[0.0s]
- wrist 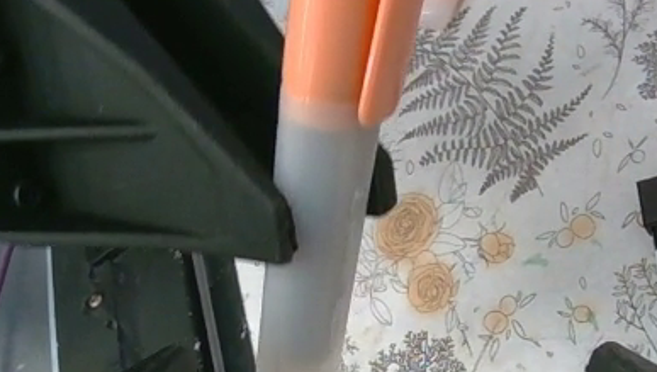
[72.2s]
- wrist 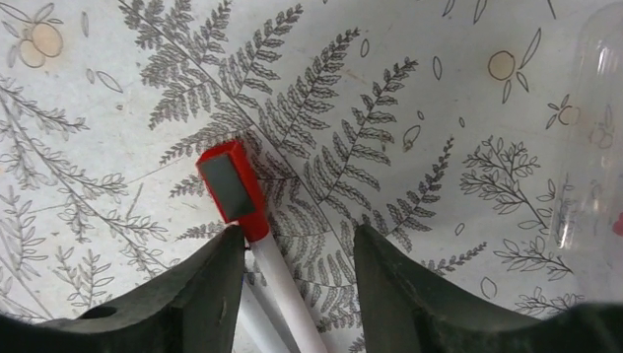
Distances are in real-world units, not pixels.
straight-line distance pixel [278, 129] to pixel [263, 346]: 8.8 centimetres
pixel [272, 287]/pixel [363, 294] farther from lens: Pixel [272, 287]
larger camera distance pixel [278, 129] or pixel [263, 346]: Pixel [263, 346]
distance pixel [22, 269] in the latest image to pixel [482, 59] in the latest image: 18.6 centimetres
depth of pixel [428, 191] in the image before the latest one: 40.0 centimetres
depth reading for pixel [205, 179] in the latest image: 13.5 centimetres
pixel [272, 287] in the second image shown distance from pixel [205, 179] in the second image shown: 5.2 centimetres
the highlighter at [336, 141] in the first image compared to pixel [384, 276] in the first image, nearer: The highlighter at [336, 141] in the first image
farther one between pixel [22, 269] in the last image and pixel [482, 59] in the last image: Pixel [22, 269] in the last image
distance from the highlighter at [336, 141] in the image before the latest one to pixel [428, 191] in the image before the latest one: 27.9 centimetres
